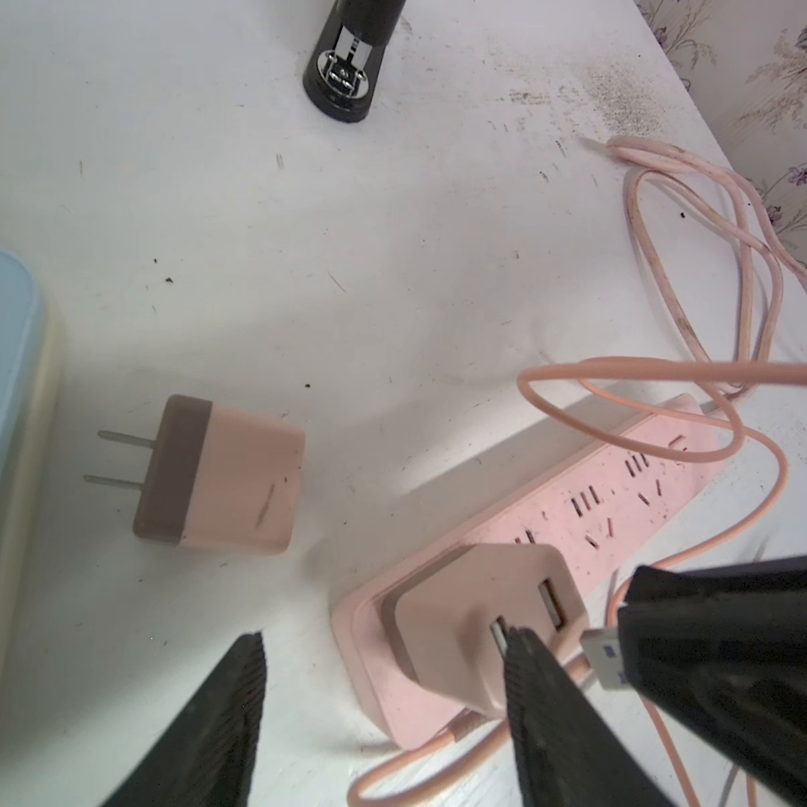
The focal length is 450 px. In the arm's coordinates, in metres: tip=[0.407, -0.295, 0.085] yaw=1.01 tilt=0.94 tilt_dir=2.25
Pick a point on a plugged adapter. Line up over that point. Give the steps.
Plugged adapter: at (456, 630)
Going straight down, the gripper lands at: (303, 634)
Error right in the picture ≈ 0.020 m
Error up in the picture ≈ 0.004 m
Picture right, in the arm's axes = (cos(yaw), sin(yaw)) = (cos(1.01), sin(1.01)) = (0.532, 0.847)
Picture up, in the arm's axes = (-sin(yaw), cos(yaw)) = (-0.847, 0.532)
Move = error right × picture right + error up × picture up = 0.020 × (0.532, 0.847) + 0.004 × (-0.847, 0.532) = (0.007, 0.019) m
Target = tip + move = (0.407, -0.295) + (0.007, 0.019) = (0.414, -0.276) m
Distance to move = √(0.007² + 0.019²) = 0.02025 m
Lined up already (within 0.02 m)? 0.02025 ≥ 0.02, so no
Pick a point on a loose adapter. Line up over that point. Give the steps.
Loose adapter: at (227, 483)
Going straight down, the gripper lands at: (303, 634)
Error right in the picture ≈ -0.034 m
Error up in the picture ≈ 0.040 m
Picture right, in the arm's axes = (cos(yaw), sin(yaw)) = (cos(1.01), sin(1.01)) = (0.532, 0.847)
Picture up, in the arm's axes = (-sin(yaw), cos(yaw)) = (-0.847, 0.532)
Move = error right × picture right + error up × picture up = -0.034 × (0.532, 0.847) + 0.040 × (-0.847, 0.532) = (-0.052, -0.008) m
Target = tip + move = (0.407, -0.295) + (-0.052, -0.008) = (0.355, -0.303) m
Distance to move = √((-0.052)² + (-0.008)²) = 0.053 m
Lined up already (within 0.02 m)? 0.053 ≥ 0.02, so no
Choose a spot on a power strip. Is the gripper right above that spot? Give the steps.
Power strip: at (554, 516)
Going straight down, the gripper lands at: (303, 634)
Error right in the picture ≈ 0.094 m
Error up in the picture ≈ 0.040 m
Picture right, in the arm's axes = (cos(yaw), sin(yaw)) = (cos(1.01), sin(1.01)) = (0.532, 0.847)
Picture up, in the arm's axes = (-sin(yaw), cos(yaw)) = (-0.847, 0.532)
Move = error right × picture right + error up × picture up = 0.094 × (0.532, 0.847) + 0.040 × (-0.847, 0.532) = (0.016, 0.101) m
Target = tip + move = (0.407, -0.295) + (0.016, 0.101) = (0.423, -0.194) m
Distance to move = √(0.016² + 0.101²) = 0.102 m
Lined up (within 0.02 m)? 0.102 ≥ 0.02, so no
